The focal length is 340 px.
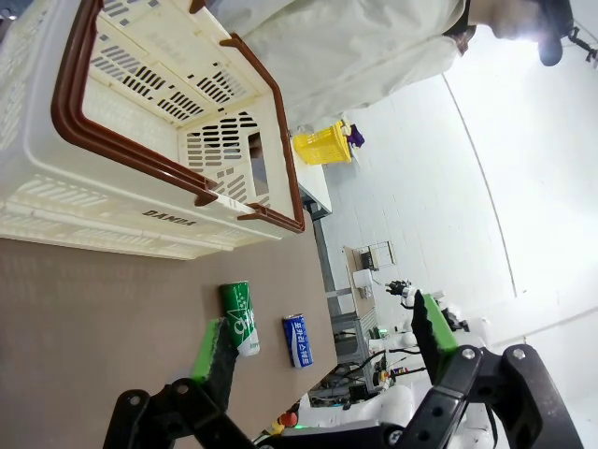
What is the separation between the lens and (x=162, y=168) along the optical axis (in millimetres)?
202

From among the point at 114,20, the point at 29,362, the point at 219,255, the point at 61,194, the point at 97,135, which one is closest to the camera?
the point at 97,135

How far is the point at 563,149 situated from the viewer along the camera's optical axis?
3834mm

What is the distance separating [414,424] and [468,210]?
4.911 m

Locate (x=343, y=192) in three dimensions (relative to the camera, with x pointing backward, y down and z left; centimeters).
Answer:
(-514.7, -59.0, -67.3)

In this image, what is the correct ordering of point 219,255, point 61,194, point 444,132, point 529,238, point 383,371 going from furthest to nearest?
point 444,132, point 529,238, point 383,371, point 219,255, point 61,194

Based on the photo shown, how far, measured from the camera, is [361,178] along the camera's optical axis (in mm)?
5056

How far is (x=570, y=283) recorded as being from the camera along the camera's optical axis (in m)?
3.632

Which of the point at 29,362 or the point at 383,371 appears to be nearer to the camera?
the point at 29,362

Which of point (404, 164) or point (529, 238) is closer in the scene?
point (529, 238)

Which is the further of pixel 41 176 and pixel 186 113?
pixel 186 113

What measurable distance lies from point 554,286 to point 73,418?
5.180 meters

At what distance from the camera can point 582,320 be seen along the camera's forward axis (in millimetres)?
3476

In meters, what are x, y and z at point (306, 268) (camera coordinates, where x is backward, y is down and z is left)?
(-1.101, 0.125, -0.021)

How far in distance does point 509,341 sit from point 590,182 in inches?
104.37

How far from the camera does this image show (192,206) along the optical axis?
0.275 m

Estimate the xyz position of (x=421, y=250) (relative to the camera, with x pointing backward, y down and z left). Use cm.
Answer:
(-458.0, 27.7, -173.2)

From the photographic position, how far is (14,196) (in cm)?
17.5

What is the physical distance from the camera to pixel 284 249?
96.1 cm

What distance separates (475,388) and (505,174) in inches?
200.88

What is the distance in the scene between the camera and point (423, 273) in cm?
452.8

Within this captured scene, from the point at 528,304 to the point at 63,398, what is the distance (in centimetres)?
504.3

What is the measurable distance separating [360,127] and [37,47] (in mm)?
5342
